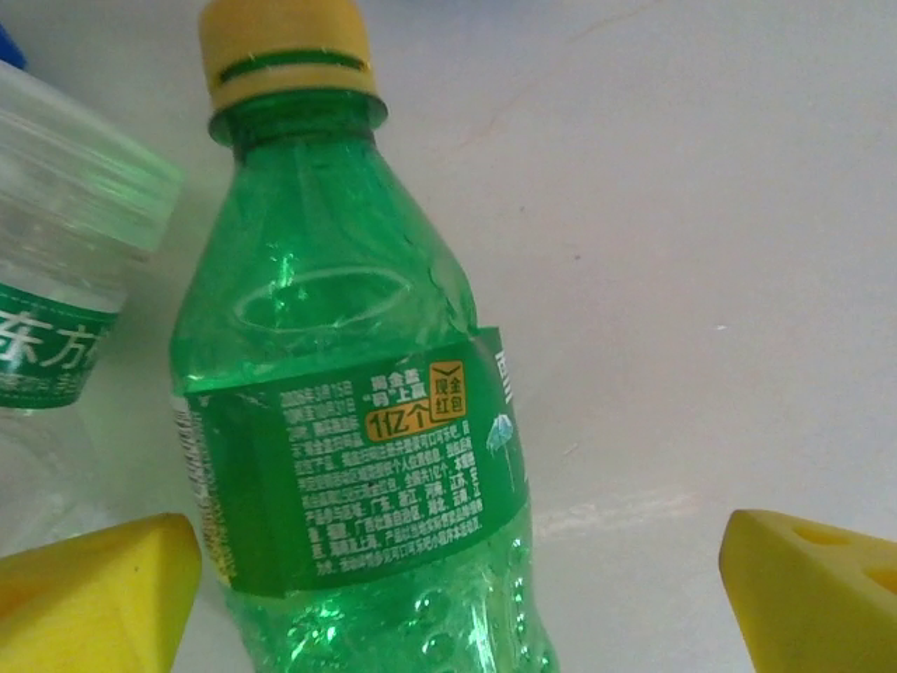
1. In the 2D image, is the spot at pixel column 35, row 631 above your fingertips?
no
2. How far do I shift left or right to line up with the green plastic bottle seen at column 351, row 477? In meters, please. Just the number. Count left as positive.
+0.015
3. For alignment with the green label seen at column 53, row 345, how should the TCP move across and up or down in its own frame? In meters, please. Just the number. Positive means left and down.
(+0.067, -0.032)
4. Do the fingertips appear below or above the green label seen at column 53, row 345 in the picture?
below
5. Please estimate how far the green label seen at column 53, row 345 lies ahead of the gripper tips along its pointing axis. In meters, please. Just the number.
0.010
